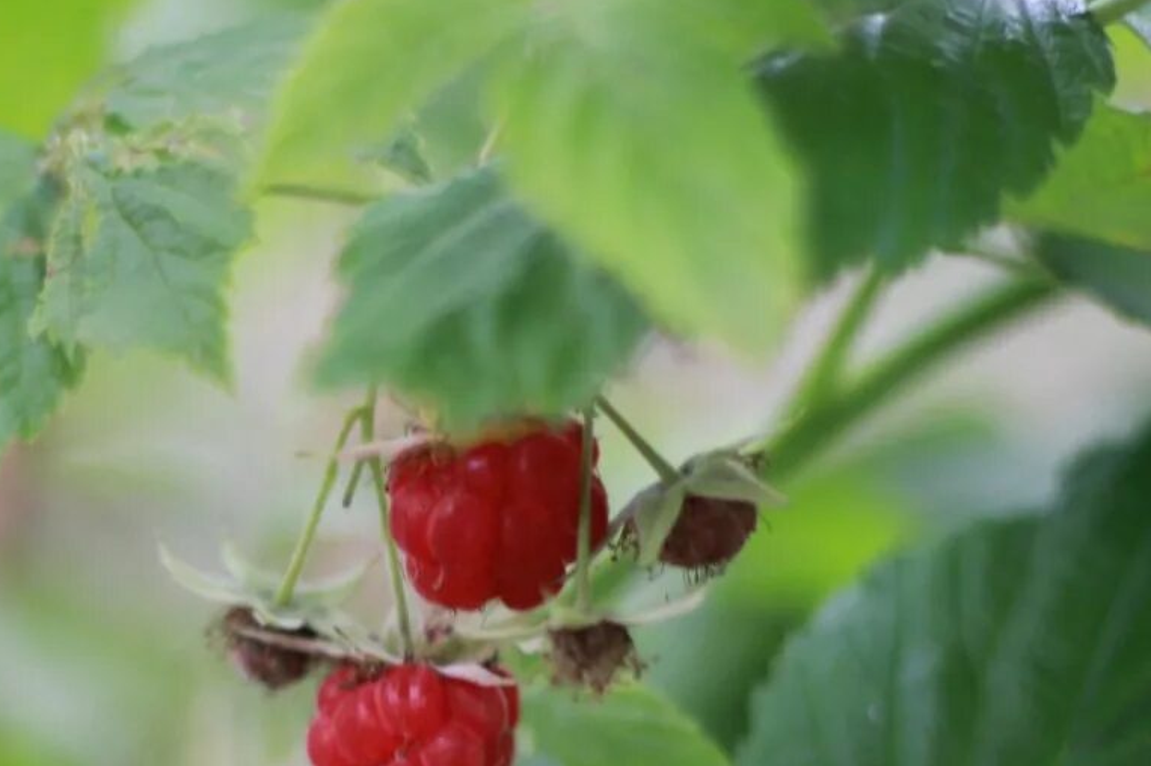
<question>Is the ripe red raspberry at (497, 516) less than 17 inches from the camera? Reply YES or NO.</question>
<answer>YES</answer>
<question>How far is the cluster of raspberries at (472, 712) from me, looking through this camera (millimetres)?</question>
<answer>261 millimetres or so.</answer>
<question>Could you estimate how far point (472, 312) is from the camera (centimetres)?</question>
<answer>Roughly 22.5 centimetres.</answer>
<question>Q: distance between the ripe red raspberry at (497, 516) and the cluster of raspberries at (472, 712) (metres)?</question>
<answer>About 0.018 metres apart.</answer>
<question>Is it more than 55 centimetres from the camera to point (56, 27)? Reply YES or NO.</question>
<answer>NO</answer>
